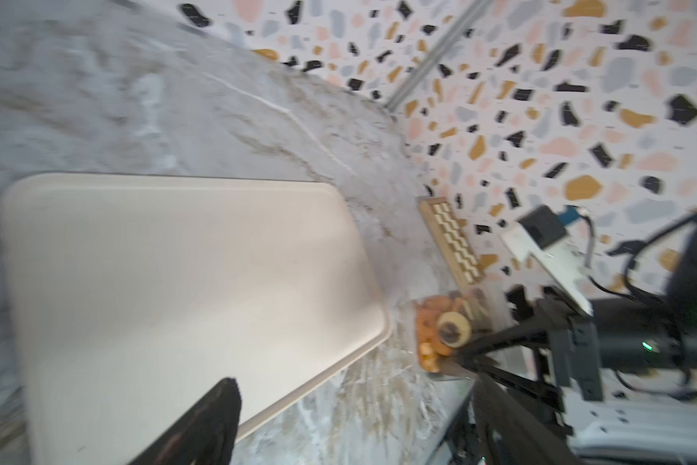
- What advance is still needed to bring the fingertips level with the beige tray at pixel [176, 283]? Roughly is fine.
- about 16cm
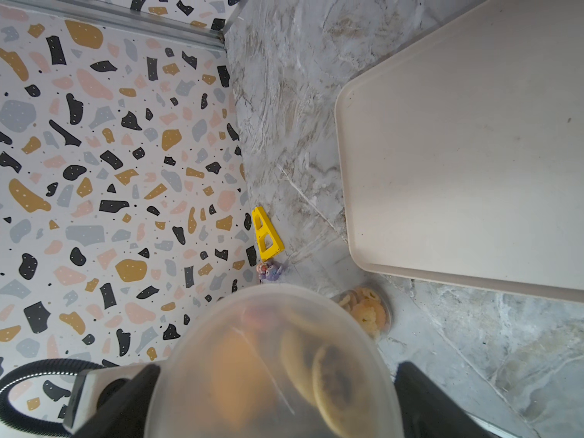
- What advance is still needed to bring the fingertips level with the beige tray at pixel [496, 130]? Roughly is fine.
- about 22cm
